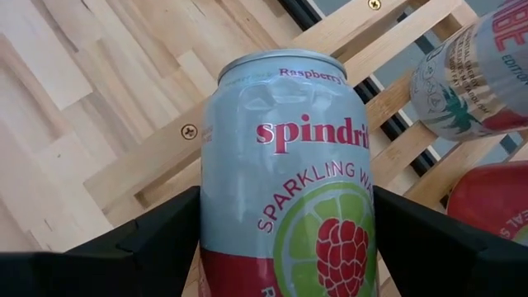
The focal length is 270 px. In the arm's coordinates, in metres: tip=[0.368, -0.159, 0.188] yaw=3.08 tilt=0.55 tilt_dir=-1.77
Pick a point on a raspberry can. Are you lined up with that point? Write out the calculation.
Raspberry can: pixel (285, 181)
Spot straight below the gripper: (286, 194)
Gap right in the picture ~ -0.007 m
Gap up in the picture ~ 0.003 m
Picture right, in the arm's axes = (cos(yaw), sin(yaw)) = (cos(3.08), sin(3.08)) = (-0.998, 0.062)
Picture up, in the arm's axes = (-sin(yaw), cos(yaw)) = (-0.062, -0.998)
Move = gap right * picture right + gap up * picture up = -0.007 * (-0.998, 0.062) + 0.003 * (-0.062, -0.998) = (0.007, -0.003) m
New position = tip + move = (0.368, -0.159) + (0.007, -0.003) = (0.375, -0.162) m
Length of the move = sqrt(0.007**2 + (-0.003)**2) = 0.008 m
Lined up (within 0.02 m)? 0.008 < 0.02, so yes
